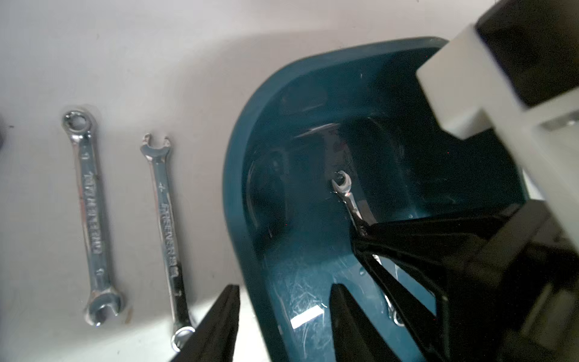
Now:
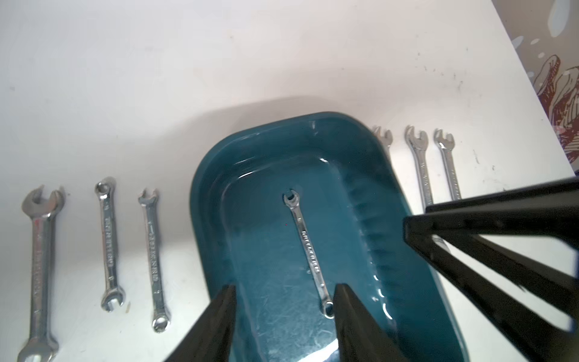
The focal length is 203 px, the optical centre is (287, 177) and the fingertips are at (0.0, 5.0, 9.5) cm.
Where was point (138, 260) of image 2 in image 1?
[143, 245]
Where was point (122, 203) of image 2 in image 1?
[112, 153]
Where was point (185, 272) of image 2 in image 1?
[215, 264]
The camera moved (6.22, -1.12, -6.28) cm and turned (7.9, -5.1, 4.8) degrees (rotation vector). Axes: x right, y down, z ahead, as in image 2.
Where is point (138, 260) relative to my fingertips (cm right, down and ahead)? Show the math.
Match in image 1: (143, 245)
Lens distortion: small
Corrected for the turn = (143, 245) rotated by (-7.9, 5.1, -4.8) degrees = (168, 284)
Disparity in x = 168 - 138 = 30 px
Pixels from centre = 168 - 287 = -119 px
Depth = (focal length * move right - pixels from centre * move ahead) / disparity = (203 * 6.22 - (-119) * (-6.28)) / 30 = (1262.66 - 747.32) / 30 = 515.34 / 30 = 17.2 cm
Right of the camera ≈ -12.6 cm
Down from the camera ≈ 6.5 cm
Offset = (right, down, depth) - fingertips = (-12.6, 6.5, 17.2) - (0.0, 5.0, 9.5) = (-12.6, 1.5, 7.7) cm
Between the fingers? no
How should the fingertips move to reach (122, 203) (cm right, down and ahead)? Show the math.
Match in image 1: (112, 153)
Lens distortion: small
Corrected for the turn = (112, 153) rotated by (-7.9, 5.1, -4.8) degrees = (141, 195)
Disparity in x = 141 - 122 = 19 px
Pixels from centre = 141 - 287 = -146 px
Depth = (focal length * move right - pixels from centre * move ahead) / disparity = (203 * 6.22 - (-146) * (-6.28)) / 19 = (1262.66 - 916.88) / 19 = 345.78 / 19 = 18.2 cm
Right of the camera = (x - centre x) * depth / focal length = (122 - 287) * 18.2 / 203 = -14.8 cm
Down from the camera = (y - centre y) * depth / focal length = (203 - 177) * 18.2 / 203 = 2.3 cm
Offset = (right, down, depth) - fingertips = (-14.8, 2.3, 18.2) - (0.0, 5.0, 9.5) = (-14.8, -2.7, 8.7) cm
Between the fingers? no
